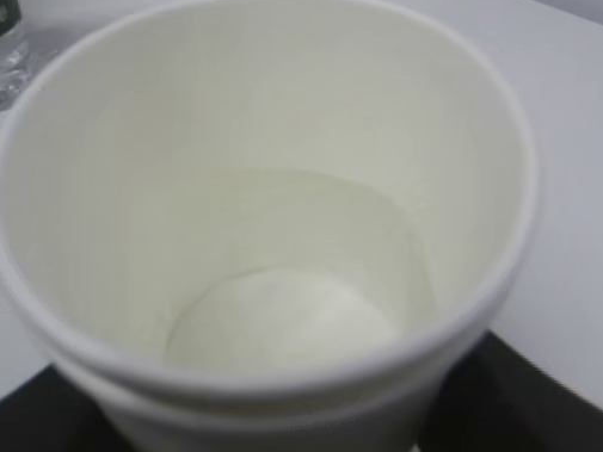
**what is distance of the surface at column 602, row 339 to the camera**
16.7 centimeters

**what is distance of the surface at column 454, row 10 to the camera**
35.4 centimeters

**what is distance of the surface at column 536, row 322 to the camera**
17.0 centimeters

**what is distance of the surface at column 555, row 305 to the camera**
17.5 centimeters

**what is distance of the surface at column 551, row 338 to the camera**
16.6 centimeters

**what is distance of the surface at column 560, row 26 to the camera**
34.3 centimeters

**Can you tell how far the surface at column 533, row 265 is from the camera?**
18.9 centimeters

**Distance of the surface at column 551, row 338 relative to the surface at column 454, row 10?**
24.9 centimeters

